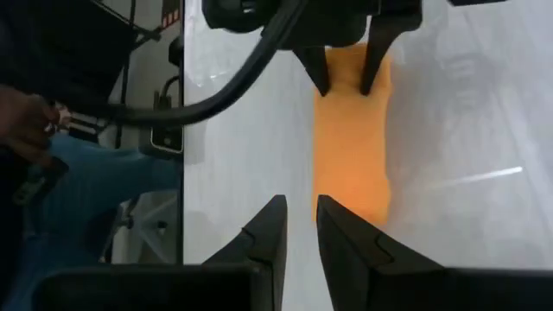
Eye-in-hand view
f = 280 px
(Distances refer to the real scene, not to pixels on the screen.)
From point (x=435, y=168) to point (x=130, y=32) it is 2.48 metres.
The depth of point (x=130, y=32) is 2.13 metres.
Point (x=331, y=282) has a depth from the camera of 0.09 metres.
Weighing point (x=505, y=215) against point (x=132, y=89) for camera distance, the nearer is point (x=505, y=215).
Of point (x=198, y=163) and point (x=435, y=168), the one with the larger depth is point (x=198, y=163).
Relative to the camera, point (x=352, y=219) sits at a depth of 0.08 metres.
